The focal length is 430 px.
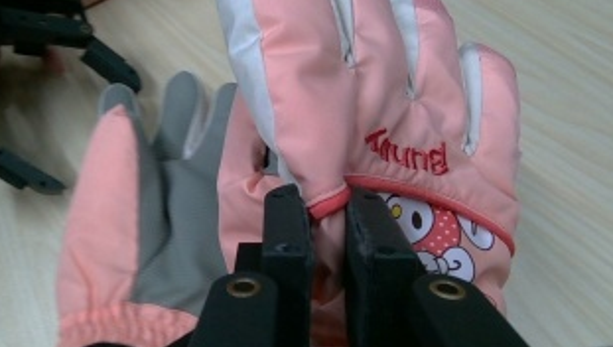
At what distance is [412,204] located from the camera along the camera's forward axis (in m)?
0.12

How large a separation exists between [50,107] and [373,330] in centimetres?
29.3

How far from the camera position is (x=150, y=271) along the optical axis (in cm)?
19.6

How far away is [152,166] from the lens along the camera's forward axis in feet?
0.70

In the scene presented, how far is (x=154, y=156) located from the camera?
0.23 metres

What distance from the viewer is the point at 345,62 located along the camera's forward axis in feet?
0.37

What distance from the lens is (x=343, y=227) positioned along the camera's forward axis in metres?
0.10

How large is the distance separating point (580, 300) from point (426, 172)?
145 millimetres

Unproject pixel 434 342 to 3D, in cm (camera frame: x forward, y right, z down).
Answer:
(6.1, 1.8, 2.4)

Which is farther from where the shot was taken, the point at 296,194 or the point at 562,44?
the point at 562,44

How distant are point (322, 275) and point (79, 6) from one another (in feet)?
0.84

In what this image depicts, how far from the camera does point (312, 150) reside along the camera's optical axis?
9.9cm

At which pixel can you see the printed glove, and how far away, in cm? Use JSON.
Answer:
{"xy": [393, 79], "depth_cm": 12.2}

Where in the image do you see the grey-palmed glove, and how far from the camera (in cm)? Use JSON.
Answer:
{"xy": [158, 209], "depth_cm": 20.7}

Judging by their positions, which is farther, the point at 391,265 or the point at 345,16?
the point at 345,16

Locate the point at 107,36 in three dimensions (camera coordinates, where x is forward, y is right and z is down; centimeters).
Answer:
(31.8, -15.1, -10.4)

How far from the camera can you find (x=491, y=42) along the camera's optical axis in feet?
0.96

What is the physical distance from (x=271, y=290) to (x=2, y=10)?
0.837 ft

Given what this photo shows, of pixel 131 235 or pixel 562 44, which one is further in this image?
pixel 562 44
